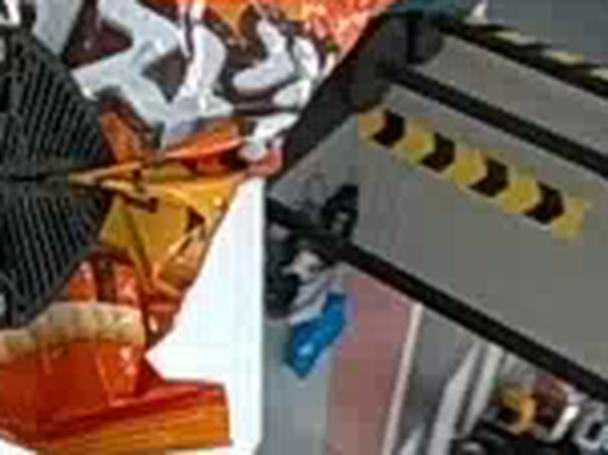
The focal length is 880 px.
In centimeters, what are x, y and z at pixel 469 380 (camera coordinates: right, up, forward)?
(143.0, -131.0, 751.0)

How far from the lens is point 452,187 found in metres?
2.787

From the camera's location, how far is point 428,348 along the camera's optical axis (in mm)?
5490

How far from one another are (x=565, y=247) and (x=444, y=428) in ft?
17.357

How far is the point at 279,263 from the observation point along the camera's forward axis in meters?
2.839

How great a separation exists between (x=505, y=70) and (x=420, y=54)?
35.5 centimetres

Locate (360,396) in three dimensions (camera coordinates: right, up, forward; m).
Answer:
(0.303, -0.878, 4.609)

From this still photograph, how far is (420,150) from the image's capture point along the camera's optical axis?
278.8 centimetres

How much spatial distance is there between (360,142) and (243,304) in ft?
6.703

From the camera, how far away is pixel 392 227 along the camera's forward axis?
3.065 m

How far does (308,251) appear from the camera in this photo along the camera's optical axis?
290.7 centimetres

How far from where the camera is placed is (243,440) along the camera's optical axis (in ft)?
3.599

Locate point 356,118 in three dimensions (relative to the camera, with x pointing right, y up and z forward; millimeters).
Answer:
(175, 357, 2829)

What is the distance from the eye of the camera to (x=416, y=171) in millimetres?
2847

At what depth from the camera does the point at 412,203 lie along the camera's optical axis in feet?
9.625
